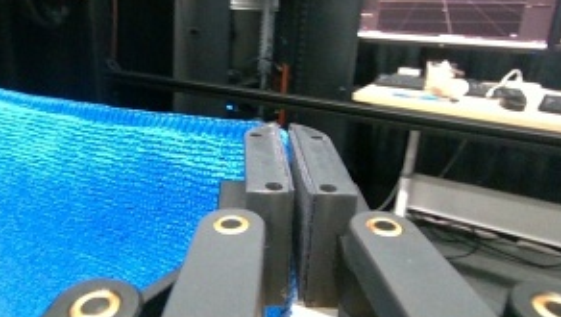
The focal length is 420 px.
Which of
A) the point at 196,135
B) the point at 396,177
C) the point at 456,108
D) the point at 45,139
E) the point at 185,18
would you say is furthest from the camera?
the point at 396,177

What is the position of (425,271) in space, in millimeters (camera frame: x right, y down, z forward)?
(21, 16, 63)

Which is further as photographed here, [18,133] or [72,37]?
[72,37]

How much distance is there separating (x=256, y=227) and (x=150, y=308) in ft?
0.07

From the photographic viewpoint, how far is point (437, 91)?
1.20 metres

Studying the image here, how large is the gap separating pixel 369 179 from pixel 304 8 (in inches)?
33.65

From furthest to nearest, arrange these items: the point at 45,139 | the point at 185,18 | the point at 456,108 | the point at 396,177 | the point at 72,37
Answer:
1. the point at 396,177
2. the point at 185,18
3. the point at 72,37
4. the point at 456,108
5. the point at 45,139

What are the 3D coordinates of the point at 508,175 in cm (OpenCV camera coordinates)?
(92.9, 6.9, 178.4)

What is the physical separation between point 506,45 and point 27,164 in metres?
1.49

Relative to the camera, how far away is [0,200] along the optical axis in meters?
0.18

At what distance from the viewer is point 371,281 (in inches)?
2.54

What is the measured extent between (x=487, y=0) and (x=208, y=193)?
1.47 metres

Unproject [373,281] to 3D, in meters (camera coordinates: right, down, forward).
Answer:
(0.014, 0.018, 0.064)

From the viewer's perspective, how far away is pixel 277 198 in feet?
0.27

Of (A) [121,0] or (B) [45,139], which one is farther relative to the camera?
(A) [121,0]

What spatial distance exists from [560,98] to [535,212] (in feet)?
1.48

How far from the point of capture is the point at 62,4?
131.3cm

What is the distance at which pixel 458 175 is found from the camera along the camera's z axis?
184.6 centimetres

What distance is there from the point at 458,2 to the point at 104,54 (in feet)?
3.92

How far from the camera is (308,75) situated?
1.87 m

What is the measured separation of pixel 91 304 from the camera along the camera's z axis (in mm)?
56

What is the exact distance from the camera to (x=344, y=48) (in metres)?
1.50

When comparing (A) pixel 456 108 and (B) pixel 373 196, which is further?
(B) pixel 373 196
